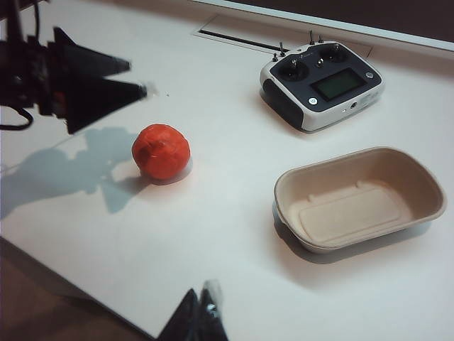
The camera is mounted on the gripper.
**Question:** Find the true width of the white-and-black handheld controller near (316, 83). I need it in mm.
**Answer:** 167 millimeters

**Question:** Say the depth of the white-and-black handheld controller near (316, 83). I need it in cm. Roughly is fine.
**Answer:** 51 centimeters

